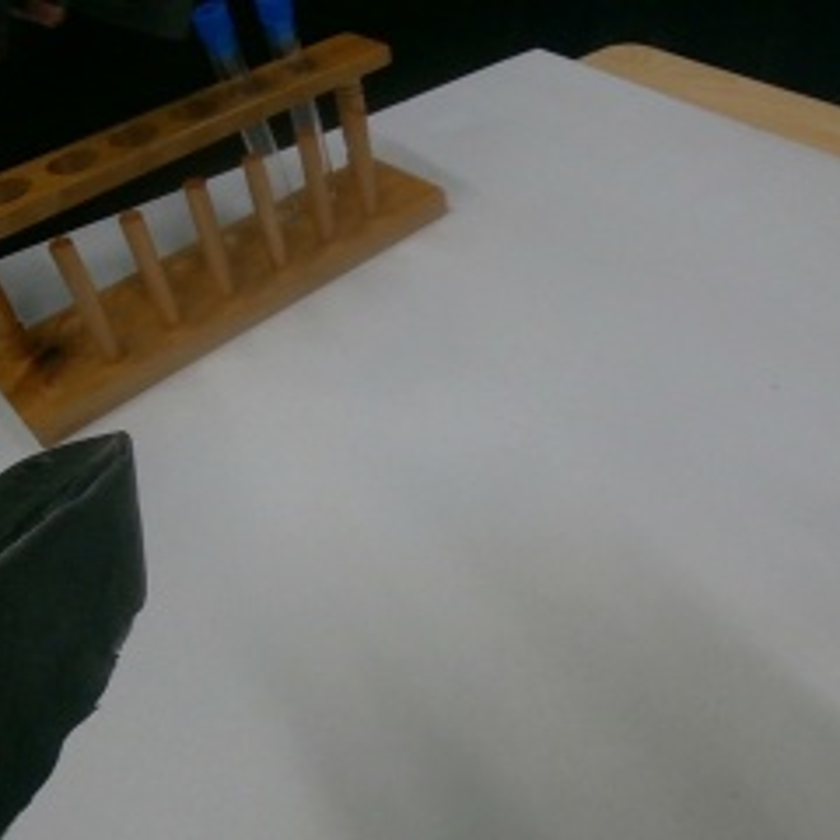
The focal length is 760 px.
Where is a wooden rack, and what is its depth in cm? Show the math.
Pixel: (75, 362)
Edge pixels: (129, 123), (219, 340)
Size in the image = √((219 - 129)² + (340 - 123)²) = 235 px
Real size ≈ 10.3 cm
Distance from the camera = focal length · real size / size in the image = 760 · 10.3 / 235 = 33.3 cm
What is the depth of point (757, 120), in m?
0.510
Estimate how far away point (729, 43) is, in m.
1.418
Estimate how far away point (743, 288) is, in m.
0.354
